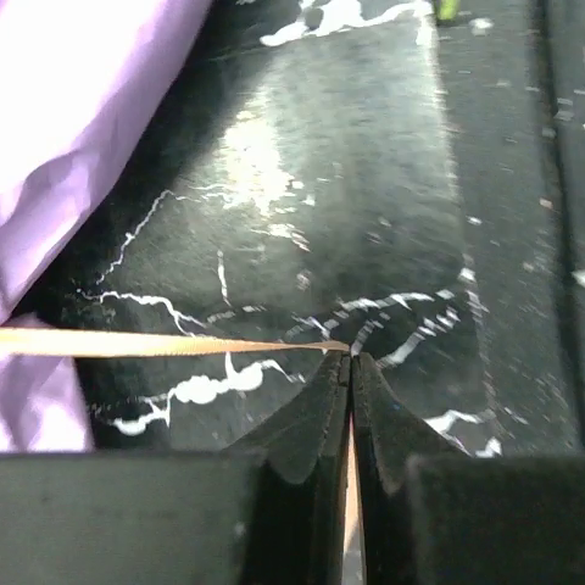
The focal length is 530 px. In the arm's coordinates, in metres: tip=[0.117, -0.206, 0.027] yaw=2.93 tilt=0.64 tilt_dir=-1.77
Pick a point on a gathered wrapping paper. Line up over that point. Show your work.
Gathered wrapping paper: pixel (11, 171)
Spot straight below the gripper: (351, 344)
Offset right in the picture ~ -0.068 m
Offset up in the picture ~ 0.052 m
Picture right, in the arm's axes = (cos(yaw), sin(yaw)) = (cos(2.93), sin(2.93)) = (-0.978, 0.210)
Picture up, in the arm's axes = (-sin(yaw), cos(yaw)) = (-0.210, -0.978)
Move = offset right * picture right + offset up * picture up = -0.068 * (-0.978, 0.210) + 0.052 * (-0.210, -0.978) = (0.056, -0.065) m
Goal = tip + move = (0.117, -0.206) + (0.056, -0.065) = (0.173, -0.271) m
Distance to move = sqrt(0.056**2 + (-0.065)**2) = 0.086 m
Lined up before the move (within 0.02 m)? 0.086 >= 0.02, so no
